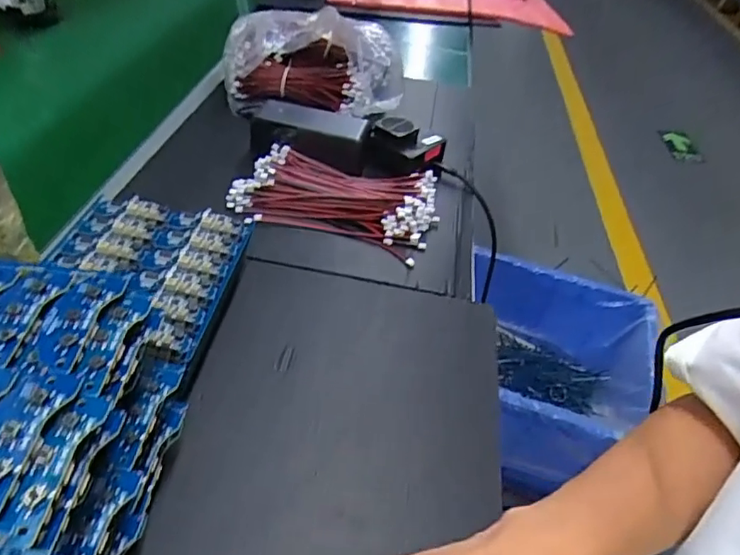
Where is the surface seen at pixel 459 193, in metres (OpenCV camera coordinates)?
(0.100, -0.095, 0.626)

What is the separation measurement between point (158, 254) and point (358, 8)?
0.81 meters

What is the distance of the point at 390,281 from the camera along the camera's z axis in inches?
19.58

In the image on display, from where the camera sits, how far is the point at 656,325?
121.1 cm

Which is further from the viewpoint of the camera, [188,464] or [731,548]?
[188,464]

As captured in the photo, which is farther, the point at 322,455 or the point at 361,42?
the point at 361,42

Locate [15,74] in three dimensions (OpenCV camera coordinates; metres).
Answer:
(-0.697, -0.399, 1.036)

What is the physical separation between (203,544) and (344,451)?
6.22 inches

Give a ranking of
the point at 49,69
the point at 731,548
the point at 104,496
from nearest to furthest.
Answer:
1. the point at 104,496
2. the point at 731,548
3. the point at 49,69

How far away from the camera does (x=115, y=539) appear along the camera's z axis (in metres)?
0.27

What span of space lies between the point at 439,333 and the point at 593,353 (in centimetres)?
91.7

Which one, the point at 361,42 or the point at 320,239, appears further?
the point at 361,42

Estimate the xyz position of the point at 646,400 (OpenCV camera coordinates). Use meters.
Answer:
(0.523, 0.233, 1.072)

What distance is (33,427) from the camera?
0.660 ft

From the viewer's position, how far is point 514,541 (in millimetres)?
290

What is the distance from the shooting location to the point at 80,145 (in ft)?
4.10

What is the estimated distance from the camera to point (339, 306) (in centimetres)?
50.4

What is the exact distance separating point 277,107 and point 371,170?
0.12m

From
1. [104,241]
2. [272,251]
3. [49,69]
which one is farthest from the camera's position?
[49,69]

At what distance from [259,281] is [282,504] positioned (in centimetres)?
22.7

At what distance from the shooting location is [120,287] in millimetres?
269

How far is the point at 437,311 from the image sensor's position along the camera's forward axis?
1.666 ft

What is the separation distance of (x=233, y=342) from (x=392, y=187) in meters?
0.23
